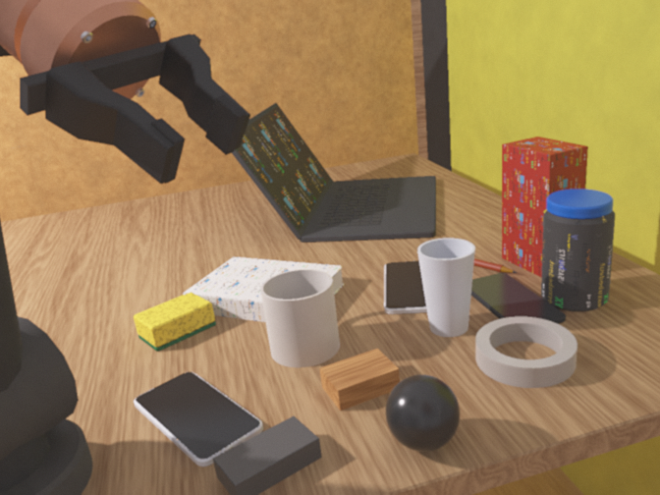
What is the depth value of the phone located at x=197, y=416? About 601 millimeters.
Taking the jar located at x=577, y=249 as the reference, how far behind it is point x=307, y=75 in depth? About 752 millimeters.
Tell me how far it is between point x=298, y=215 and the cup located at x=447, y=284. About 463 millimeters.
ok so the cup located at x=447, y=284 and point x=83, y=137, which one is further away from the camera in this shot The cup located at x=447, y=284.
For my depth test, please say which of point x=3, y=404 and point x=298, y=215 is the farther object. Point x=298, y=215.
